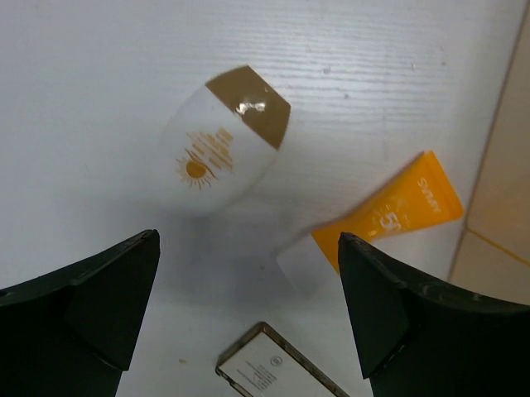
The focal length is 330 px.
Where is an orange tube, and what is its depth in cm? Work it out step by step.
Pixel: (418, 198)
Edge pixels: (321, 250), (449, 181)
Apparent size = sqrt((449 - 321)**2 + (250 - 181)**2) = 145 px
Actual size ~ 8.7 cm
Distance from the camera = focal length * actual size / apparent size = 330 * 8.7 / 145 = 19.8 cm
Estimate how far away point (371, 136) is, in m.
0.20
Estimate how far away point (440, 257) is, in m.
0.22
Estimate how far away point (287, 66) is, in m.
0.19
